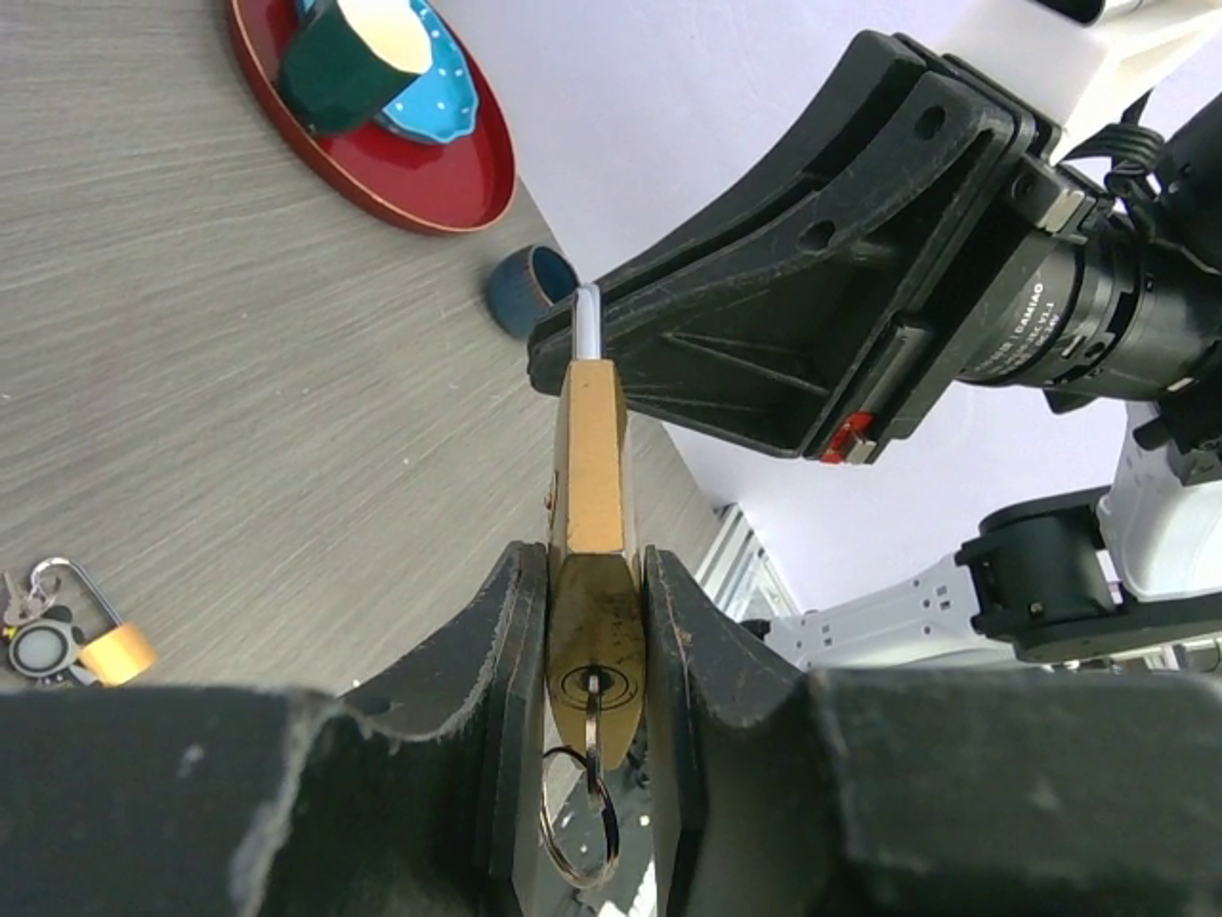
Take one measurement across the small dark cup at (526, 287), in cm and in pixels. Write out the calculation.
Real span ≈ 9.3 cm
Opposite edges: (495, 319), (560, 254)
Span in pixels = √((560 − 495)² + (319 − 254)²) = 92 px
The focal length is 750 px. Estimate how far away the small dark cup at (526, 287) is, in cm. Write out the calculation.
Depth = focal length × real span ÷ span in pixels = 750 × 9.3 ÷ 92 = 75.8 cm
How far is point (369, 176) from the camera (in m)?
0.65
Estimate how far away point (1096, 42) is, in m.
0.16
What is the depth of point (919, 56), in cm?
17.7
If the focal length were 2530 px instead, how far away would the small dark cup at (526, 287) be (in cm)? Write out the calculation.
Depth = focal length × real span ÷ span in pixels = 2530 × 9.3 ÷ 92 = 255.8 cm
